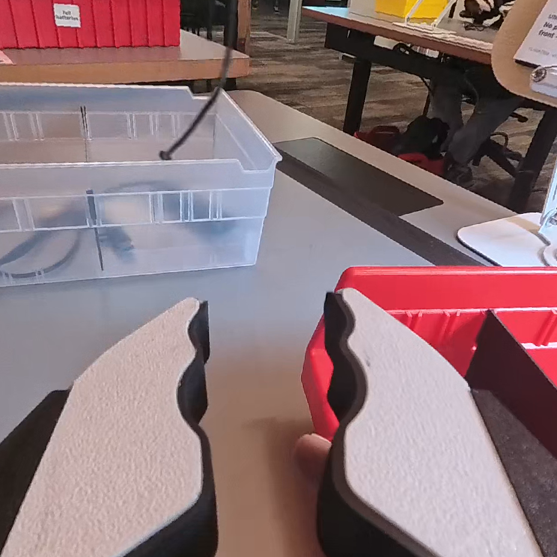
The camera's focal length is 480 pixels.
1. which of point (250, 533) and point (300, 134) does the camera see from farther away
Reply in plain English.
The more distant is point (300, 134).
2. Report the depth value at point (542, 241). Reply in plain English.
54.2 centimetres.
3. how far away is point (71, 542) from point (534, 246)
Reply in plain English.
~56.2 centimetres
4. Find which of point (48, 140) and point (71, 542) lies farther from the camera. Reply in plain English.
That's point (48, 140).
